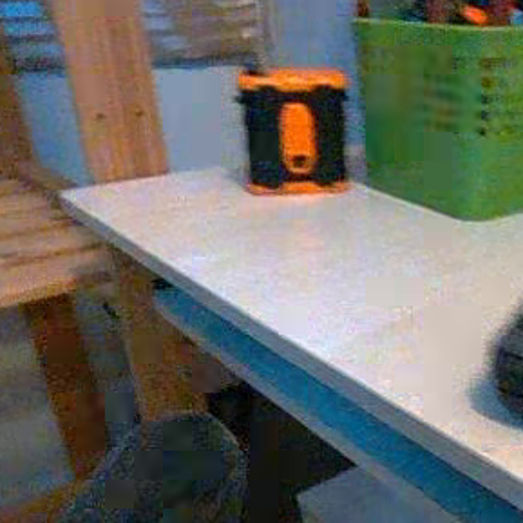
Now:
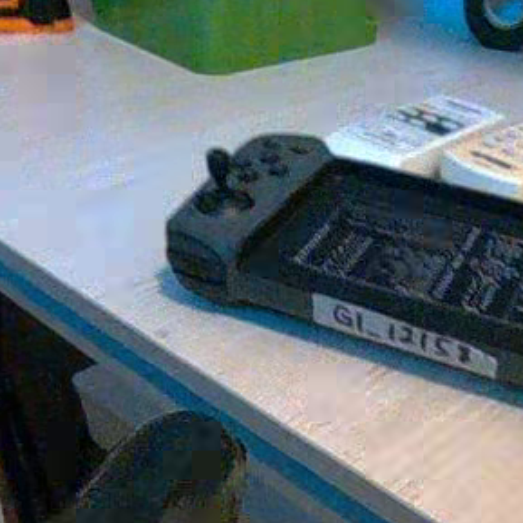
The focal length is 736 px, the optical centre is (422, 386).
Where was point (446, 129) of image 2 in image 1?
out of view
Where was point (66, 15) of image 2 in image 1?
[343, 177]
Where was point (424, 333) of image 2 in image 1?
out of view
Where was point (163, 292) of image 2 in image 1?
[475, 408]
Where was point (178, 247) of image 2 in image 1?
[504, 365]
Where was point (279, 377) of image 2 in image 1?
out of view
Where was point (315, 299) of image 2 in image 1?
out of view
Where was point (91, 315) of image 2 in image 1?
[409, 429]
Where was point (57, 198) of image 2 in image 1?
[363, 325]
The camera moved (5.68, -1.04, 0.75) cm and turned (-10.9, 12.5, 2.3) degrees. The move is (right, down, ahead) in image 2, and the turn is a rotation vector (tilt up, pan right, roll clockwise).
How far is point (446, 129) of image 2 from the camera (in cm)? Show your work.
Match in image 1: out of view, so can't triangulate
Estimated depth ≈ 39.3 cm
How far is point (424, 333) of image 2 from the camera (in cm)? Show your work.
Match in image 1: out of view, so can't triangulate
Estimated depth ≈ 24.2 cm
